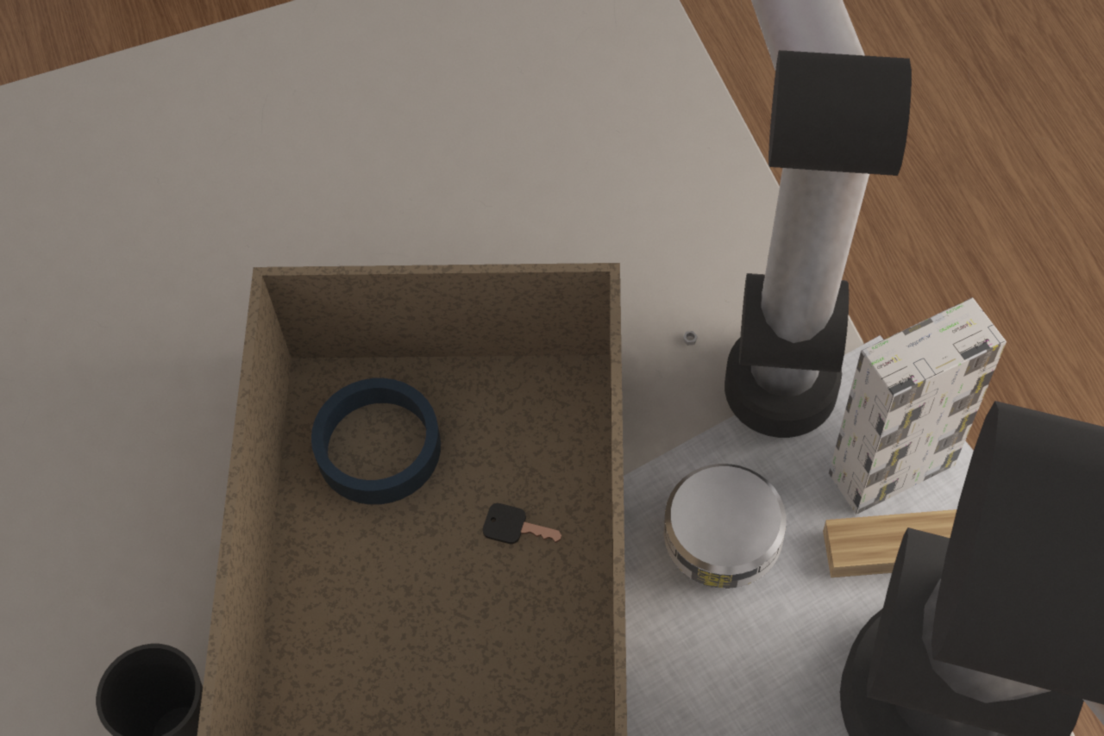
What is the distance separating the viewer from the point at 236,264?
1288mm

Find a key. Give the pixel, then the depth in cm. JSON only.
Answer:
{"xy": [513, 525], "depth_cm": 115.9}

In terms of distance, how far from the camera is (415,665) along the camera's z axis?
111.3cm

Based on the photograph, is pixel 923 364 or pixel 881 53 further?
pixel 881 53

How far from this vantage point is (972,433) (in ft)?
6.922

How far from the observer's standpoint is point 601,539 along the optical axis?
115.5cm

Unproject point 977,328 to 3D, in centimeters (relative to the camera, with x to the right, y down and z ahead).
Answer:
(27.2, -2.5, 102.6)

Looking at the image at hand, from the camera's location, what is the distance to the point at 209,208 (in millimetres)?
1316

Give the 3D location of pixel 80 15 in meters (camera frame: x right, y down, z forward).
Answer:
(-0.740, -0.554, 2.525)

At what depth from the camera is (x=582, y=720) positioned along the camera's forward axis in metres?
1.090

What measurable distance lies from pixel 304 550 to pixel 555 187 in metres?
0.367

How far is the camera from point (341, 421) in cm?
120.9

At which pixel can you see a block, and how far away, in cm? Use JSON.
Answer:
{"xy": [876, 539], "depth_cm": 112.9}

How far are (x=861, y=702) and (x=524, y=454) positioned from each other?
0.304 metres

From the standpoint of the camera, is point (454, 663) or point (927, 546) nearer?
point (927, 546)

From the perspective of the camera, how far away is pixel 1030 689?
785mm

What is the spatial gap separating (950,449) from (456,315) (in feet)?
1.209

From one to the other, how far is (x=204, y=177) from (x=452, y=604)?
437mm

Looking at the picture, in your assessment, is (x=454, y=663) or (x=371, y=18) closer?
(x=454, y=663)
